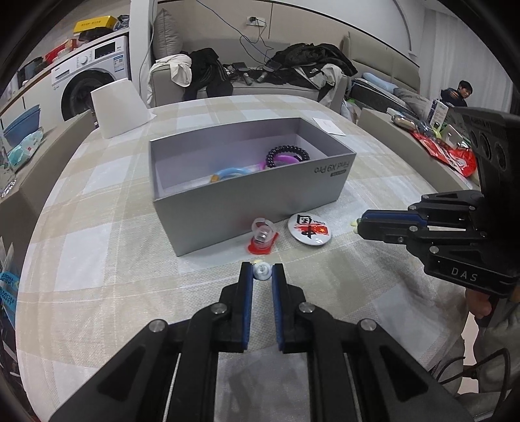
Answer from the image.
required jaw opening for the round badge ... 4.1 cm
desk position in the image ... <97, 260>
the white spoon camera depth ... not found
